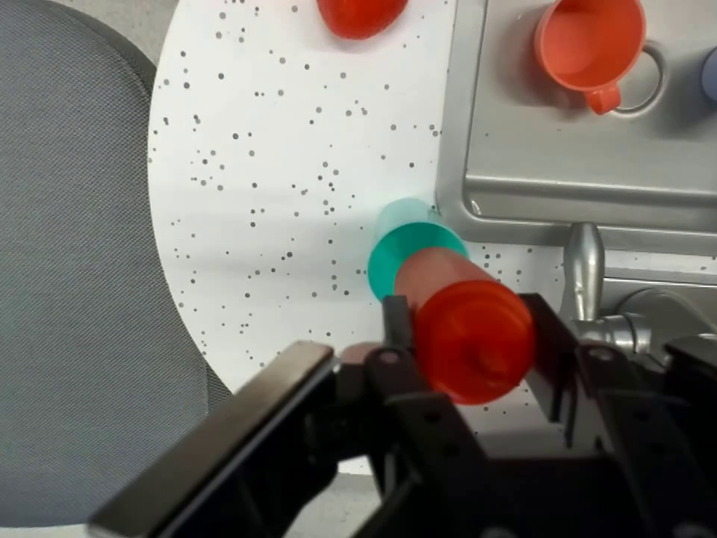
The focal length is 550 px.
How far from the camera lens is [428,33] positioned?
10.94 inches

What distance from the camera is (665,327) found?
26.8 centimetres

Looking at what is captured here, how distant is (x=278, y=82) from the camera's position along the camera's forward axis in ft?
0.957

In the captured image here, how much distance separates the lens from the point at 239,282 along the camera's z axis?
33.3 centimetres

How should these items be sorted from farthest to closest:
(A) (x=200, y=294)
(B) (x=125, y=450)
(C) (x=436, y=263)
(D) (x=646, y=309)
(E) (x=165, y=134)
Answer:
(B) (x=125, y=450), (A) (x=200, y=294), (E) (x=165, y=134), (D) (x=646, y=309), (C) (x=436, y=263)

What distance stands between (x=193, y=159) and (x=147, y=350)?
0.685 feet

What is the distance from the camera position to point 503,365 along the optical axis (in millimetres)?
149

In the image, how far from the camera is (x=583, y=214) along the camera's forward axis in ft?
1.119

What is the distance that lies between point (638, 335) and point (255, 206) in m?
0.215

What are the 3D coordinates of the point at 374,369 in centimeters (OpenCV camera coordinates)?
(0.4, 2.2, 12.0)

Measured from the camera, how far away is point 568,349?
0.439 feet

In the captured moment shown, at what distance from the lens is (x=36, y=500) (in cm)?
51.9

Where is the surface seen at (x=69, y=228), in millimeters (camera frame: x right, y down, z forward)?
(-218, -31, 422)

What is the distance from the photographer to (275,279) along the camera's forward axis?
33.1 centimetres

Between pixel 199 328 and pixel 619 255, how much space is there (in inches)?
10.05

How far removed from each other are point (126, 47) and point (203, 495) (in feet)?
1.300

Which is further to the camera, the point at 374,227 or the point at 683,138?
the point at 683,138

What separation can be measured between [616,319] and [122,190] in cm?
34.2

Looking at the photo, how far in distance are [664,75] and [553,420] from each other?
29.0 cm

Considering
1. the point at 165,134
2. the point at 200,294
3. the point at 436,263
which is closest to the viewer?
the point at 436,263

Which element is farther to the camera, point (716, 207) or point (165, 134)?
point (716, 207)

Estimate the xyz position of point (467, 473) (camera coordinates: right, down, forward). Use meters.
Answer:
(0.016, 0.030, 0.081)

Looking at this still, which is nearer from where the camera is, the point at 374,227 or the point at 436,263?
the point at 436,263
